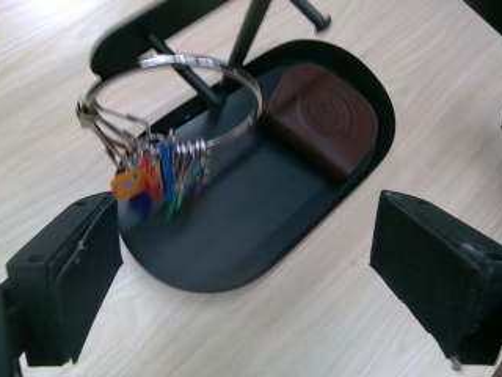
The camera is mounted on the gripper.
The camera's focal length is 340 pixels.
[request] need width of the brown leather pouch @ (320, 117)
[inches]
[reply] The brown leather pouch @ (320, 117): about 4.1 inches.
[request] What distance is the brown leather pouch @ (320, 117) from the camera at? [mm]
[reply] The brown leather pouch @ (320, 117) sits about 313 millimeters away.
